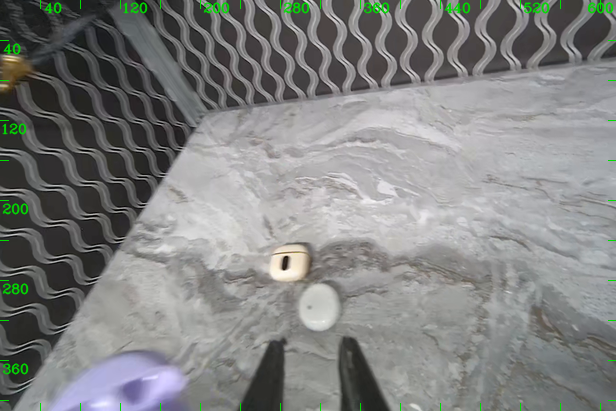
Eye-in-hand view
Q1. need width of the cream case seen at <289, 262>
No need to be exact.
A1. Somewhere near 2 inches.

